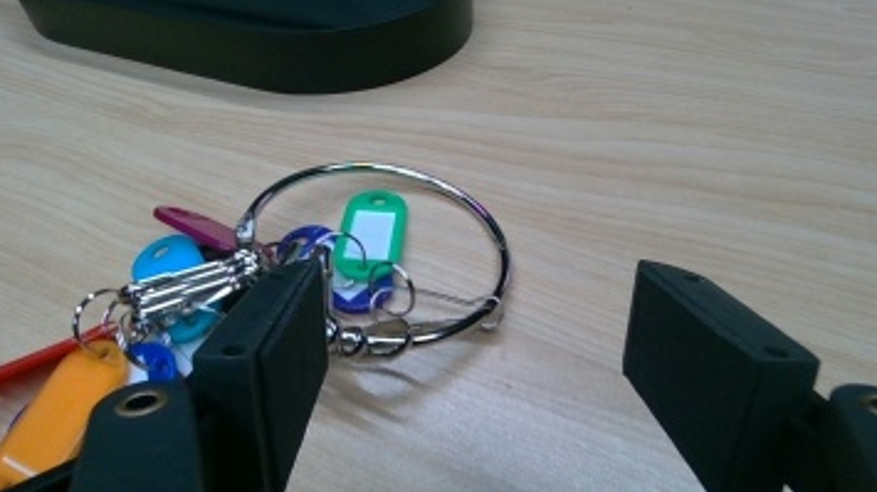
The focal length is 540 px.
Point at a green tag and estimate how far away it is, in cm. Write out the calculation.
Position in the image: (374, 211)
Opposite edges: (342, 231), (403, 241)
Apparent size = sqrt((403 - 342)**2 + (241 - 231)**2) = 62 px
True size ~ 2.1 cm
Distance = focal length * true size / apparent size = 540 * 2.1 / 62 = 18.3 cm
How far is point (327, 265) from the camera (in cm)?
16.0
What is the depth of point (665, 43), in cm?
27.9
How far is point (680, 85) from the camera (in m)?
0.250
